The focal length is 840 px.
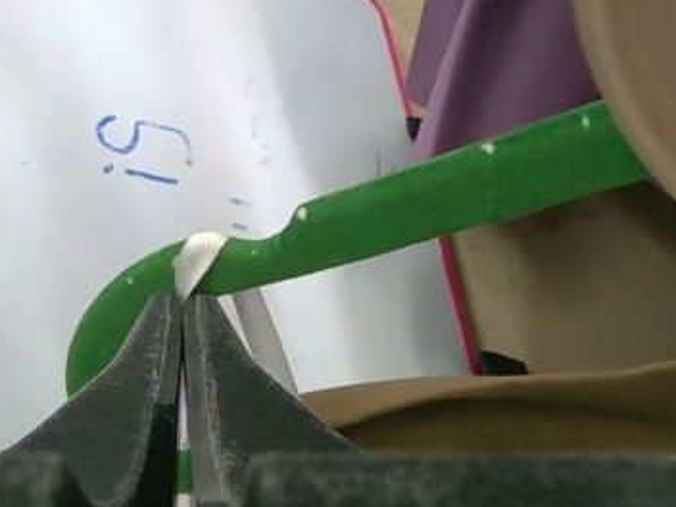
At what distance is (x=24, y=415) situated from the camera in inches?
10.39

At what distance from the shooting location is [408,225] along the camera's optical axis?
0.137 meters

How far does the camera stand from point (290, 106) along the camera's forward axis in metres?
0.439

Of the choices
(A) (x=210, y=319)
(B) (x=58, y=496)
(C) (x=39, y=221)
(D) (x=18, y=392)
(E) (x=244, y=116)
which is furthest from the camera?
(E) (x=244, y=116)

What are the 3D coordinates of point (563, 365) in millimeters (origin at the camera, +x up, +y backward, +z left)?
(-57, -455, -112)

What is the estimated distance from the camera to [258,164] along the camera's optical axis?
0.400 metres

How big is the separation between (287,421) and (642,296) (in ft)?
1.402

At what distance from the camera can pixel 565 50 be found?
30.6 cm

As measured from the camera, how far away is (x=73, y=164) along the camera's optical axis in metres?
0.325

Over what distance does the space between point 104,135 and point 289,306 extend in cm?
10.9

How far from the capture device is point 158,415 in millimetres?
89

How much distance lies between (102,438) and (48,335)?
0.714ft

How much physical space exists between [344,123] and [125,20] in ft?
0.446

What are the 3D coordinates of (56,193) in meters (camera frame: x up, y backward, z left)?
(0.024, -0.313, 0.110)

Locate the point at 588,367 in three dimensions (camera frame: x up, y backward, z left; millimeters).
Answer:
(-58, -457, -124)

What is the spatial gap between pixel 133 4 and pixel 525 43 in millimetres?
191

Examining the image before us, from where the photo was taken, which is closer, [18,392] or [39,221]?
[18,392]

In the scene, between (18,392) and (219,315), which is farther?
(18,392)

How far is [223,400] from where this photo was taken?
0.093m

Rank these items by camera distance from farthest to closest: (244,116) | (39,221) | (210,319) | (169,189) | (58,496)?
1. (244,116)
2. (169,189)
3. (39,221)
4. (210,319)
5. (58,496)

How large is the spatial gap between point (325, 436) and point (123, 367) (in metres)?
0.032

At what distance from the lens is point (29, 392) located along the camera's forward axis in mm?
268

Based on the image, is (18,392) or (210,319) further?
(18,392)
